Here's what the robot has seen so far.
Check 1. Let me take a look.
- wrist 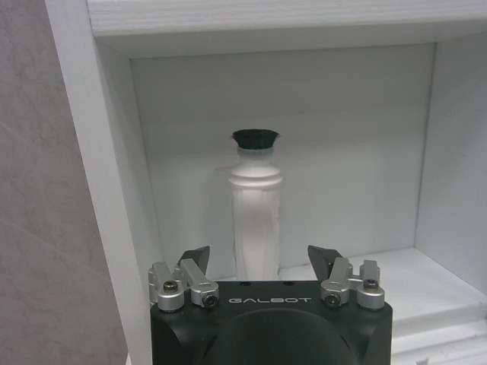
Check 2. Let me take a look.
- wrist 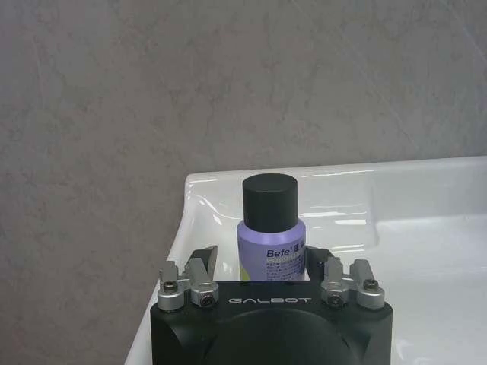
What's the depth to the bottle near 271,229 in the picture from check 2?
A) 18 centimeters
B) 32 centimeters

A) 18 centimeters

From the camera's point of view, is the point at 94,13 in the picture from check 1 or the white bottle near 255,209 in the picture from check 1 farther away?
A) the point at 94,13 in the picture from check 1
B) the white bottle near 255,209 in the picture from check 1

B) the white bottle near 255,209 in the picture from check 1

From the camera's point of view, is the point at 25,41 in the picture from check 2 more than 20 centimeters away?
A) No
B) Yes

B) Yes

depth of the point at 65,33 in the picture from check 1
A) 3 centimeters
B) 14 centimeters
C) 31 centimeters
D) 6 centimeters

B) 14 centimeters

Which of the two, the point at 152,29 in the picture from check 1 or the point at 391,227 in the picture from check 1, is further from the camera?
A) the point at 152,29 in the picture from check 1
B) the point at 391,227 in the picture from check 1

B) the point at 391,227 in the picture from check 1

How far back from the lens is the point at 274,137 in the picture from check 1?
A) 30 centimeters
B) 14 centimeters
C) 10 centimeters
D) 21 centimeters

D) 21 centimeters

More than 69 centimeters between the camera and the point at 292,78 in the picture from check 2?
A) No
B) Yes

A) No

